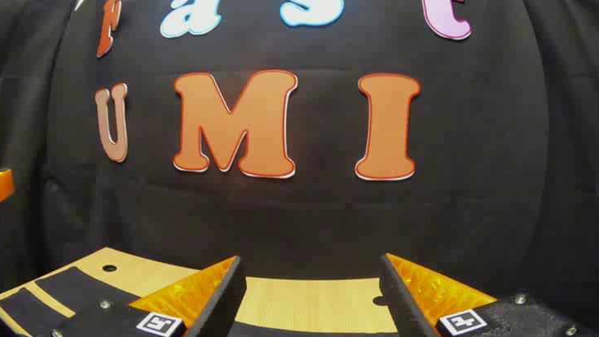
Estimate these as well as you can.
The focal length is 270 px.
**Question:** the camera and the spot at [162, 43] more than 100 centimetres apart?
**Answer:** nope

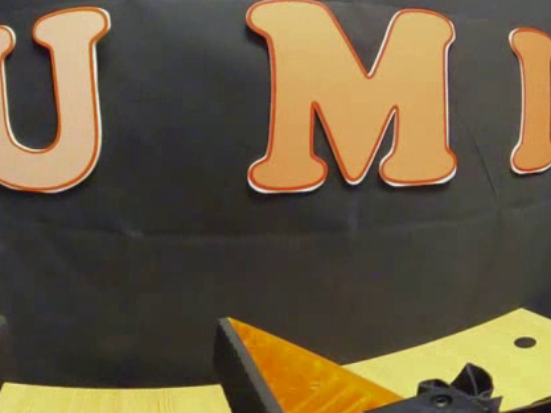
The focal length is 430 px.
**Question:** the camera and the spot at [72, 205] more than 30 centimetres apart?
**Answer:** yep

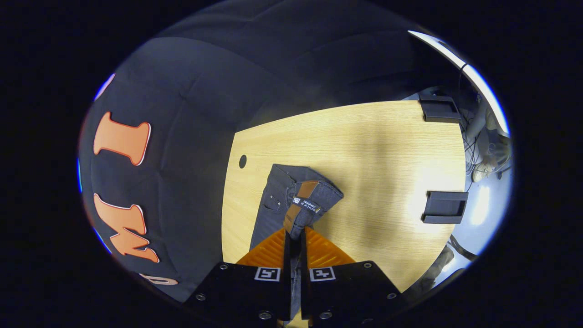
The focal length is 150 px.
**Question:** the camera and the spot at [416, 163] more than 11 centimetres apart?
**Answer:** yep

